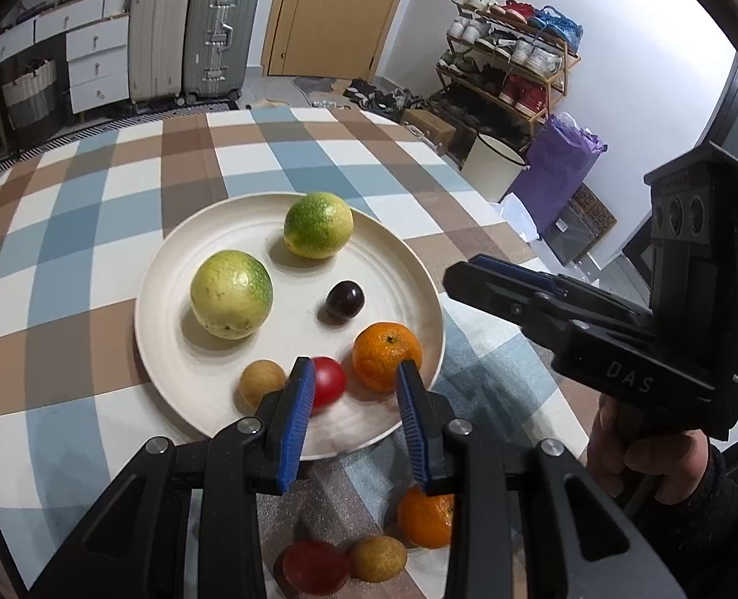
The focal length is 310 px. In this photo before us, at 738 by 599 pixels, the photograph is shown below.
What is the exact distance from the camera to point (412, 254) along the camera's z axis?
0.767 ft

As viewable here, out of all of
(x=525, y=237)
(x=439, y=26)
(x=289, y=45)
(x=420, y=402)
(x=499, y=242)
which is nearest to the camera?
(x=420, y=402)

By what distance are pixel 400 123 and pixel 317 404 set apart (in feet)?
5.230

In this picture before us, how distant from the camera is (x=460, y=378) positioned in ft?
0.705

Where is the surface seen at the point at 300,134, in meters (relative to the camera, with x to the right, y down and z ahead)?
(-0.090, -0.219, 0.364)

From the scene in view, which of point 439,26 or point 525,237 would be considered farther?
point 439,26

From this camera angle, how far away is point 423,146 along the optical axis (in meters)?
0.450

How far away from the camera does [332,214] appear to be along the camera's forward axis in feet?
0.669

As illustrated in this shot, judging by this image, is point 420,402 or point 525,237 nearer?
point 420,402

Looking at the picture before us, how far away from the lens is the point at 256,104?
4.167ft

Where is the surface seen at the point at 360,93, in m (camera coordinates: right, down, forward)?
(-0.042, -1.334, 1.705)

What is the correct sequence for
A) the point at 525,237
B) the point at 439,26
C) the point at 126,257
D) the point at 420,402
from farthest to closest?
the point at 439,26
the point at 525,237
the point at 126,257
the point at 420,402

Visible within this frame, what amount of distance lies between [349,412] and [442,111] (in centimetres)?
173.2

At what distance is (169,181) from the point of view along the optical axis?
0.245 meters

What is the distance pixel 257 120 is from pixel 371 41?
235.8 cm

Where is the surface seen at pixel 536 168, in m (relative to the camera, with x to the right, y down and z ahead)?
(0.740, -0.565, 1.137)

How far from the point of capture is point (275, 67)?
67.67 inches

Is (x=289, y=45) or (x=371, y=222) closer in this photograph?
(x=371, y=222)

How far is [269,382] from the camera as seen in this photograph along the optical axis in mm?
143

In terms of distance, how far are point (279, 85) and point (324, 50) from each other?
0.533 meters

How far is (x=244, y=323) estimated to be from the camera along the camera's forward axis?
0.499ft

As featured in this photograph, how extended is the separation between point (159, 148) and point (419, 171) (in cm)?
33.4

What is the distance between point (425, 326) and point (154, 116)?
169.6 centimetres
